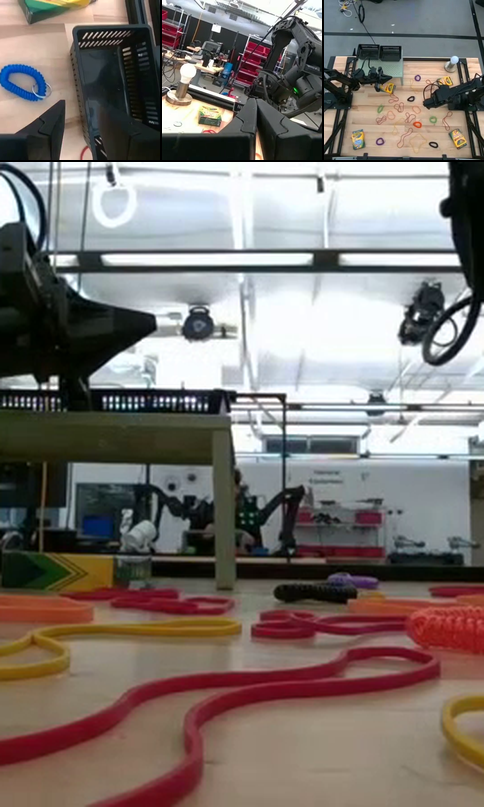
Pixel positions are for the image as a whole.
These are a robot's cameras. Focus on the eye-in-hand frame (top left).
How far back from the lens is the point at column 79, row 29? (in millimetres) 153 mm.
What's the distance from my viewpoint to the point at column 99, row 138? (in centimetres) 20.7 cm.
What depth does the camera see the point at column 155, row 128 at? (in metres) 0.207 m.
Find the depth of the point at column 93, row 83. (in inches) 8.6 in.
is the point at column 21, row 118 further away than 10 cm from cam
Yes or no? Yes.
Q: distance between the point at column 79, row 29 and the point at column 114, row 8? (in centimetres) 12.4 cm.
